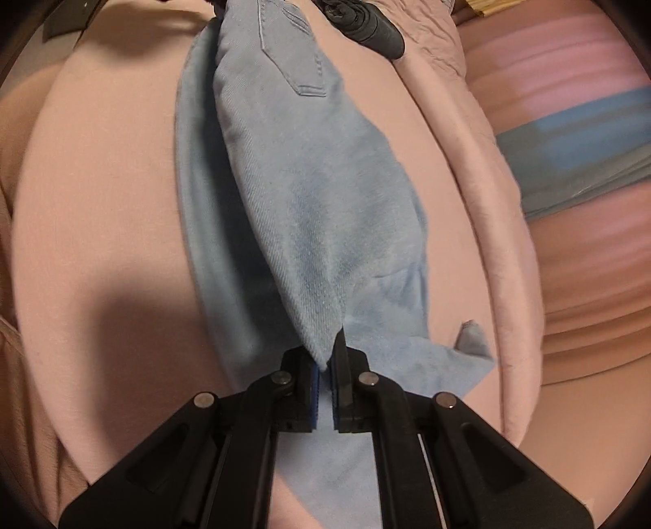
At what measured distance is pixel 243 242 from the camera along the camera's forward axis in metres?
0.12

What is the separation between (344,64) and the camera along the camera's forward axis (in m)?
0.25

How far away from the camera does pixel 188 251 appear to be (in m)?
0.11

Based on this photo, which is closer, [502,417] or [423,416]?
[423,416]

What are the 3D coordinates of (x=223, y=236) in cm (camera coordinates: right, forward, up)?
(-5.4, 11.9, 1.4)

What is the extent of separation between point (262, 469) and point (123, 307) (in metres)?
0.10

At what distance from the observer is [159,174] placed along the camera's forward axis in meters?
0.10

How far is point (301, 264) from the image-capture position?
0.343 ft

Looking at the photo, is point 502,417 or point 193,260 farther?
point 502,417

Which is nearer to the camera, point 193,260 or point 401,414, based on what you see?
point 401,414

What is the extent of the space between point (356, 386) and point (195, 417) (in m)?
0.05

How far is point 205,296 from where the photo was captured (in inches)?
4.29

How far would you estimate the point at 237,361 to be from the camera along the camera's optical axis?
0.11 m

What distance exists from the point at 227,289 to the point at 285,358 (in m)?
0.05

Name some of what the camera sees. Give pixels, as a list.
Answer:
- sheet (101, 203)
- dark roll (366, 24)
- pants (293, 195)

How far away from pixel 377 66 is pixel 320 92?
0.26 m

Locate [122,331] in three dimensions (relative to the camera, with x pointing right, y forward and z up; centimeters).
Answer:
(-9.5, 8.1, -3.1)

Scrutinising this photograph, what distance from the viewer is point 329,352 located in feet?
0.30
